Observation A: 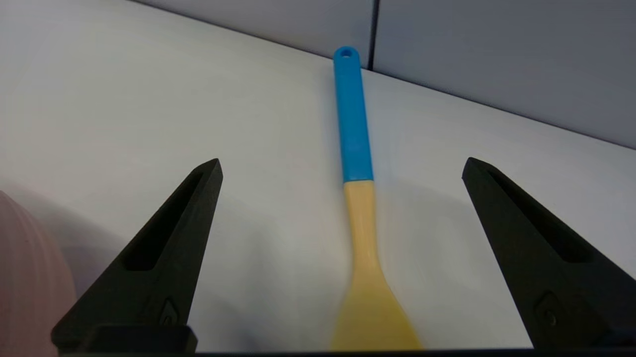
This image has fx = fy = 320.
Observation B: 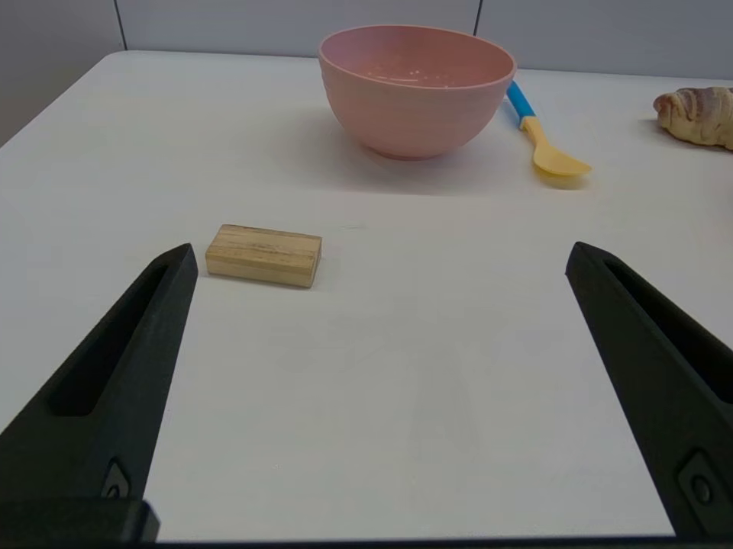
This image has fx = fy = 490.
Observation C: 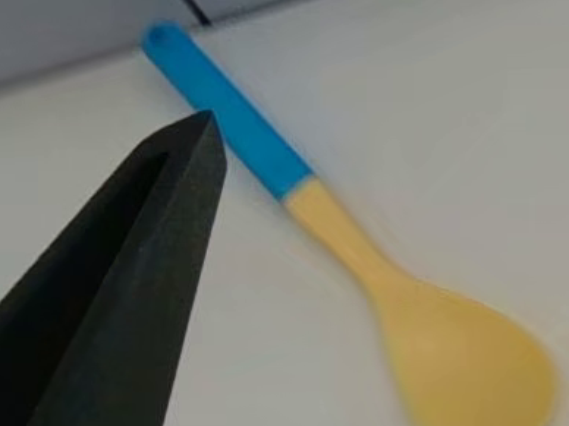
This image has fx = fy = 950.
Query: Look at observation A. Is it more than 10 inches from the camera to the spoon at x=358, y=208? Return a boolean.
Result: False
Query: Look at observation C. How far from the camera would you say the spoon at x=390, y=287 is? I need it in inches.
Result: About 11.5 inches from the camera.
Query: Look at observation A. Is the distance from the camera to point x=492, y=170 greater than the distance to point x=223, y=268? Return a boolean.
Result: False
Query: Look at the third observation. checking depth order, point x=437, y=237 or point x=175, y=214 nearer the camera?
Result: Point x=175, y=214, it seems.
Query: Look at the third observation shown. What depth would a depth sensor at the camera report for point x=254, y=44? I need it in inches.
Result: Estimated at 13.6 inches.
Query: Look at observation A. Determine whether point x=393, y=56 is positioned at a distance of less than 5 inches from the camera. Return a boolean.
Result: False
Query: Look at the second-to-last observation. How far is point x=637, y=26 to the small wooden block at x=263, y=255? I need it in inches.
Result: I get 21.7 inches.
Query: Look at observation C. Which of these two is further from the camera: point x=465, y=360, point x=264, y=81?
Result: point x=264, y=81
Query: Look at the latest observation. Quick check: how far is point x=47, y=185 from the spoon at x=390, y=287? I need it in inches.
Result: Just about 5.1 inches.
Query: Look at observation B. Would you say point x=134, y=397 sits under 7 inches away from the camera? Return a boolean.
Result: True
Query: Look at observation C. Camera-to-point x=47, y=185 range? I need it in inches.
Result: Roughly 13.8 inches.
